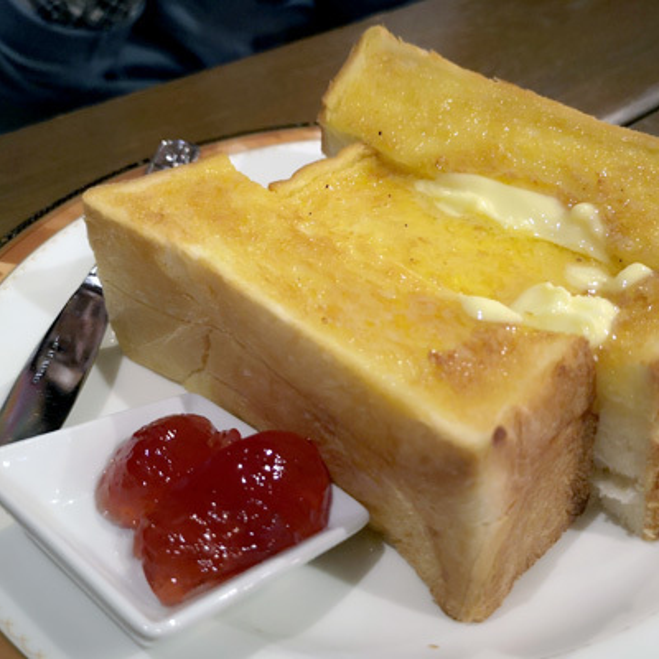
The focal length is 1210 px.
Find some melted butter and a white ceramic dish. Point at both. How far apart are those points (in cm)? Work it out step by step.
Melted butter: at (519, 211), depth ≈ 26.6 cm
White ceramic dish: at (104, 546), depth ≈ 22.1 cm
Difference in the image plane ≈ 10.4 cm
Depth difference = 26.6 − 22.1 = 4.5 cm
Total distance = √(difference in the image plane² + depth difference²) = √(10.4² + 4.5²) = 11.3 cm
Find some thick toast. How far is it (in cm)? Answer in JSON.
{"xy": [430, 331], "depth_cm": 23.3}
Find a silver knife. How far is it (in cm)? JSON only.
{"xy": [58, 361], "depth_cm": 26.6}
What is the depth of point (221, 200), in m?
0.261
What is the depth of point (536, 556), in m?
0.243
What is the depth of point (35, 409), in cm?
25.5
